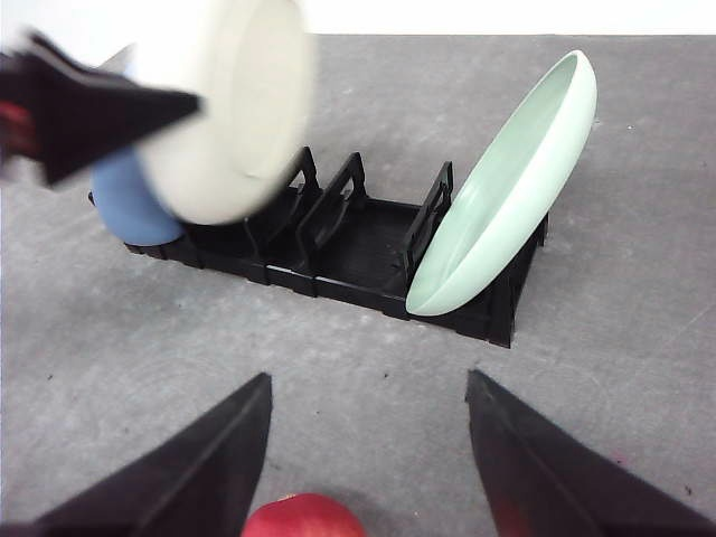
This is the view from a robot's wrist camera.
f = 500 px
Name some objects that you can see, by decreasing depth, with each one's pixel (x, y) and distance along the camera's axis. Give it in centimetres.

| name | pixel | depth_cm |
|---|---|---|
| black dish rack | [338, 242] | 46.4 |
| light green plate | [525, 168] | 25.5 |

